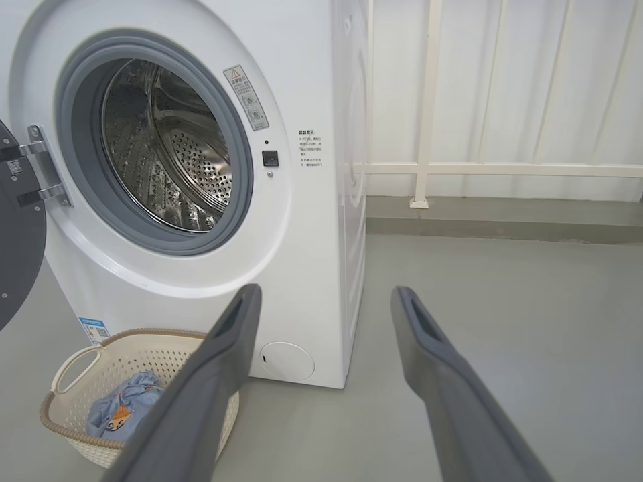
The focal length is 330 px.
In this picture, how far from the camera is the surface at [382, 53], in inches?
44.0 in
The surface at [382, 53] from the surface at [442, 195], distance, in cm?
60.0 cm
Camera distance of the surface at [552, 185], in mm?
1271 mm
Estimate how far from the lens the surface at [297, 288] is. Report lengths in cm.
53.2 cm
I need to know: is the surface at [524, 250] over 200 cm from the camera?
no
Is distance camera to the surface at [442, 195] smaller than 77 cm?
no
